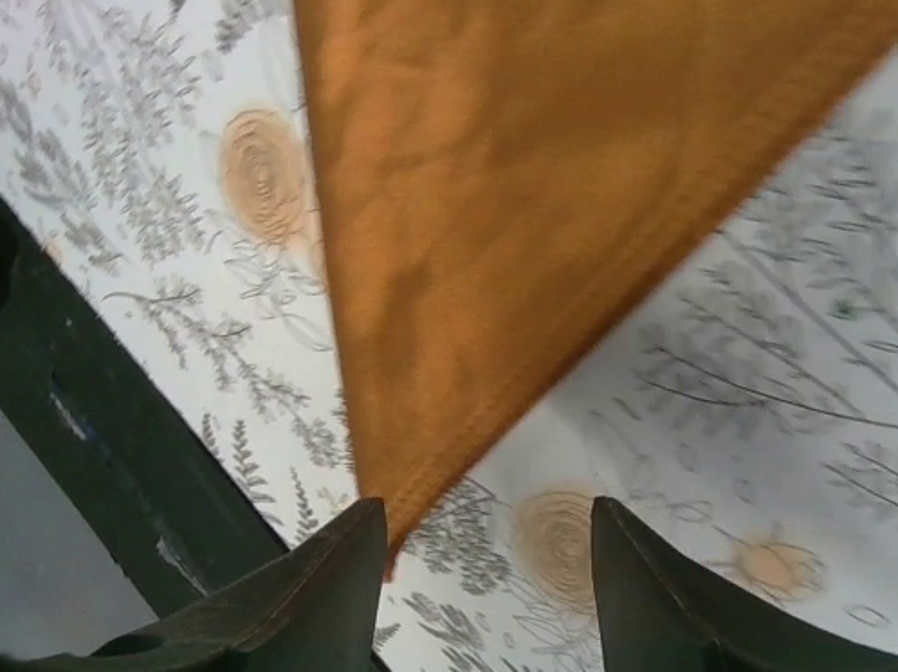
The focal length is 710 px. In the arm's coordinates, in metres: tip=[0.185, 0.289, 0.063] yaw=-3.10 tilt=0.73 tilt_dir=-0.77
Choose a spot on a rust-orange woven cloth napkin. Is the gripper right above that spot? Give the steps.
Rust-orange woven cloth napkin: pixel (531, 145)
Where the gripper would land: (586, 439)
Offset right in the picture ≈ -0.015 m
Offset up in the picture ≈ 0.073 m
Picture right, in the arm's axes = (cos(yaw), sin(yaw)) = (cos(-3.10), sin(-3.10)) = (-0.999, -0.042)
Picture up, in the arm's axes = (-sin(yaw), cos(yaw)) = (0.042, -0.999)
Move = offset right · picture right + offset up · picture up = -0.015 · (-0.999, -0.042) + 0.073 · (0.042, -0.999) = (0.018, -0.072) m
Target = tip + move = (0.185, 0.289) + (0.018, -0.072) = (0.203, 0.217) m
Distance to move = √(0.018² + (-0.072)²) = 0.074 m
Lined up (within 0.02 m)? 0.074 ≥ 0.02, so no
